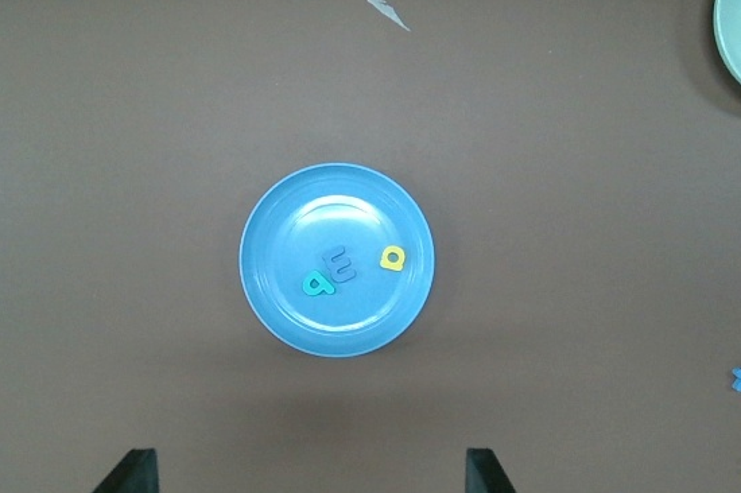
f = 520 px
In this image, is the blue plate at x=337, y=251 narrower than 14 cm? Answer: nope
